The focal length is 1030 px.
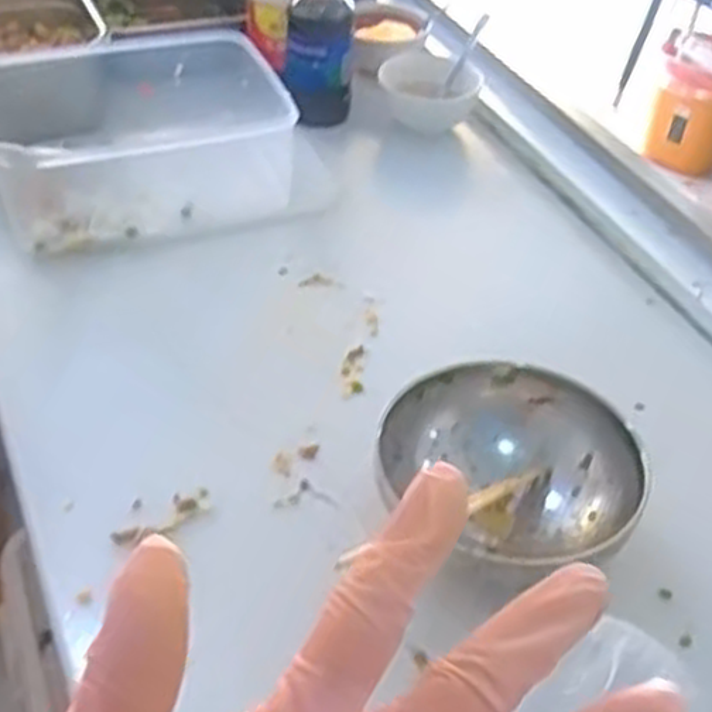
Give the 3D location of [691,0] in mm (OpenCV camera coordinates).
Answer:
(863, -914, 2601)

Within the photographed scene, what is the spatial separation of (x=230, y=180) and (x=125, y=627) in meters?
0.750

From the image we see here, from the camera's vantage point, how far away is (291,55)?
41.04 inches

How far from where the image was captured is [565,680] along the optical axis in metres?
0.476

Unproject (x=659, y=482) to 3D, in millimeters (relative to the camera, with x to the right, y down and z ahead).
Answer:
(212, 88, 724)

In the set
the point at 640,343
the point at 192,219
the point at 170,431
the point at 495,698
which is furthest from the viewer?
the point at 170,431

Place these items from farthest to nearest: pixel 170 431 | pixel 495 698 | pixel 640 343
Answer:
pixel 170 431 → pixel 640 343 → pixel 495 698

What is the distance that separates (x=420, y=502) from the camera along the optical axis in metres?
0.251

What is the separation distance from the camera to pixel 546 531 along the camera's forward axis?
0.681m

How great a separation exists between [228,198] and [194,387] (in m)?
0.200

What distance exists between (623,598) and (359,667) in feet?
1.481

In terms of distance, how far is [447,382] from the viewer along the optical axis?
71.8 centimetres

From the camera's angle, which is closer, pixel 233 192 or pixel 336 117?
pixel 233 192

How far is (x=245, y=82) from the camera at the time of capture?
3.374 feet

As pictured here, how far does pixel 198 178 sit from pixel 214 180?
0.014 meters

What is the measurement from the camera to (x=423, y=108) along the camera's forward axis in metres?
1.085

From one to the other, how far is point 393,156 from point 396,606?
906 millimetres

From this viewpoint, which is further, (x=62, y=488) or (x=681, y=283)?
(x=62, y=488)

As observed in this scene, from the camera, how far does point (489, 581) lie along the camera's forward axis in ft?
2.004

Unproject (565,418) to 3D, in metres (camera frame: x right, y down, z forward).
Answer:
(0.143, 0.043, 0.704)

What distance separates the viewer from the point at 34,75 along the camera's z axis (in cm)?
99.8

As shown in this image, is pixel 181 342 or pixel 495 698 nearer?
pixel 495 698

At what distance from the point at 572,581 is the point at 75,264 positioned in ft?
2.431
